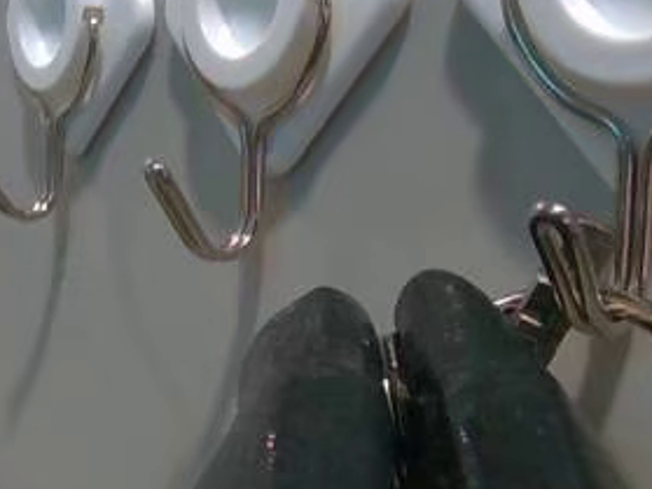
Input: What's the camera depth reading for the hook at column 632, row 171 (m)? Round it.
Output: Around 0.10 meters.
Input: Find the distance between the spot at pixel column 445, row 29 and the camera. (in m) Round it.
Output: Around 0.12 meters.
Input: Is the spot at pixel column 386, row 202 at less than 0.056 meters from the camera?
Output: No.
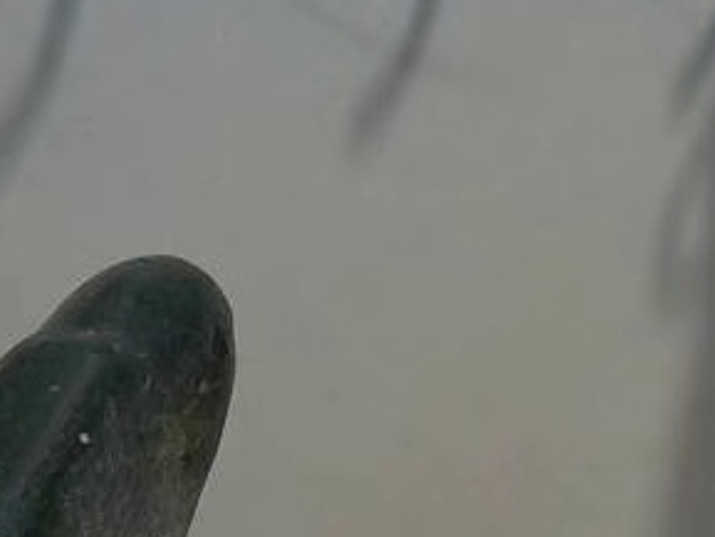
Input: What's the camera depth reading for the spot at pixel column 228, row 122 (m)? Round it.
Output: Around 0.18 meters.
Input: Find the distance between the spot at pixel column 33, row 85 and the camera. (in m) Round it.
Output: Around 0.17 meters.
Input: Is the spot at pixel column 184, row 181 at less than 0.07 meters from the camera?
Output: No.
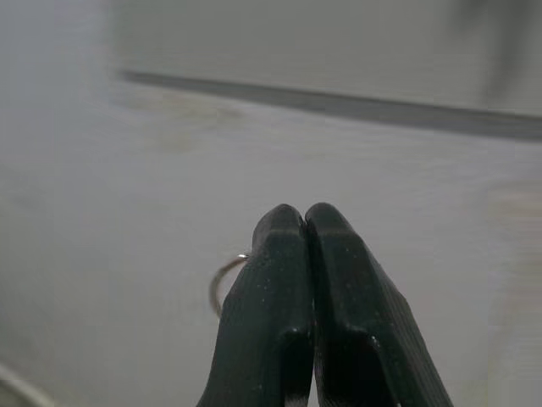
Input: What's the camera depth reading for the spot at pixel column 367, row 159 (m)? Round it.
Output: Around 0.21 meters.
Input: Find the distance between the spot at pixel column 489, row 192 and the camera. (in m) Round it.
Output: Around 0.19 meters.
Input: Is the spot at pixel column 284, row 63 at less than 0.52 meters from the camera?
Output: Yes.
